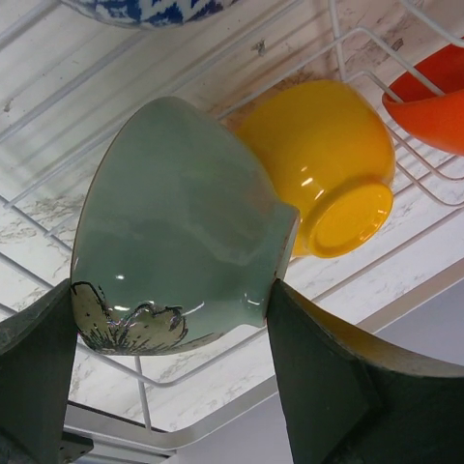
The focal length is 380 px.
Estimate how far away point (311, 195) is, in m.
0.190
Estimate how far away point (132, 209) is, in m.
0.124
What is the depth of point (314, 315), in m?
0.101
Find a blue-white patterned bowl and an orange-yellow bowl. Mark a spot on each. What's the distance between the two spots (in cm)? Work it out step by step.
Blue-white patterned bowl: pixel (126, 14), depth ≈ 11.9 cm
Orange-yellow bowl: pixel (321, 142), depth ≈ 18.7 cm
Offset in the image plane ≈ 9.1 cm
Depth offset = 18.7 - 11.9 = 6.8 cm
Total distance = sqrt(offset in the image plane^2 + depth offset^2) = sqrt(9.1^2 + 6.8^2) = 11.4 cm
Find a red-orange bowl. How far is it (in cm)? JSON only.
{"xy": [449, 121], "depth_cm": 16.2}
